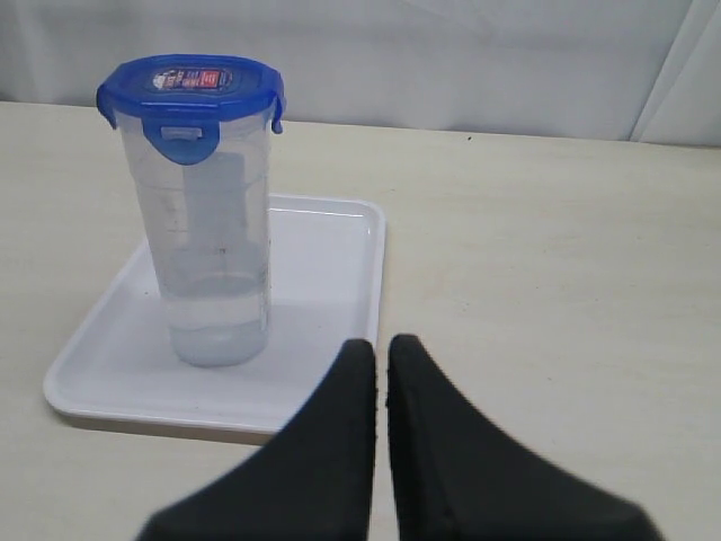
how far away is the single white tray at pixel (327,292) from the camera in this shot
[centimeters] 44.6
The surface at (62,284) and the surface at (255,283): which is further from the camera? surface at (62,284)
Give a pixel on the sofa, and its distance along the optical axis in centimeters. Not in view.
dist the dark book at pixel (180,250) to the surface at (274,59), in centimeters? Dark book not found.
Looking at this photo, what's the depth of the surface at (559,53), in centimeters? 63.3
